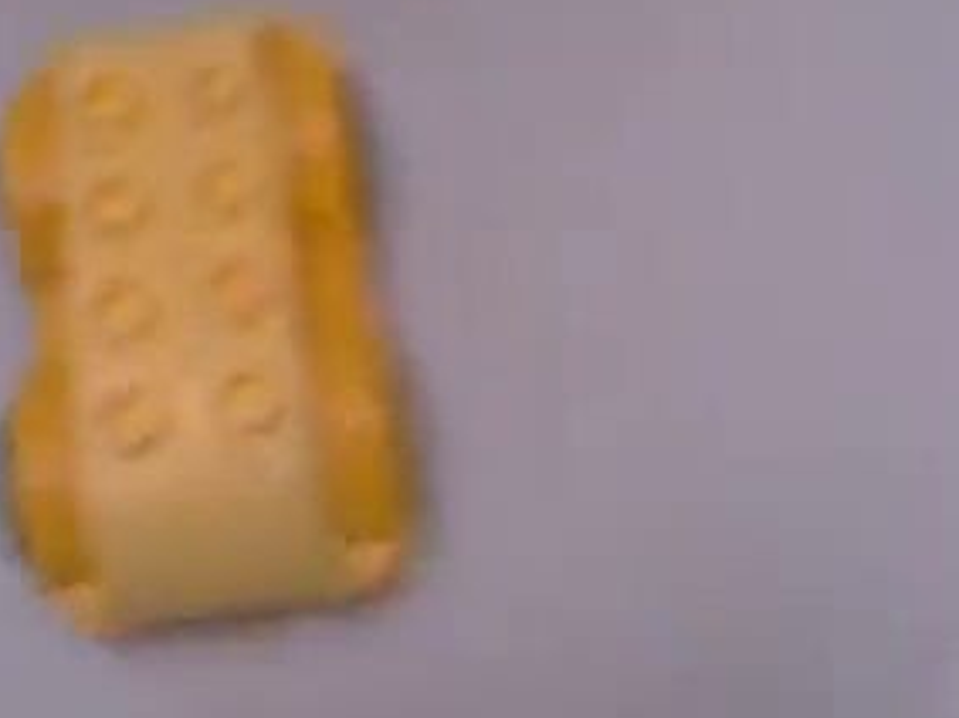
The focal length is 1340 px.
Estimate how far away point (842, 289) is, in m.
0.215
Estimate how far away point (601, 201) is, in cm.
22.4
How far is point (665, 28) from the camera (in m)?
0.236
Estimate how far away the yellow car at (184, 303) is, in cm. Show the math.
Physical size ≈ 8.7 cm
Endpoints: (146, 32), (229, 622)
Apparent size = √((229 - 146)² + (622 - 32)²) = 596 px
Depth = focal length · physical size / apparent size = 1340 · 8.7 / 596 = 19.6 cm
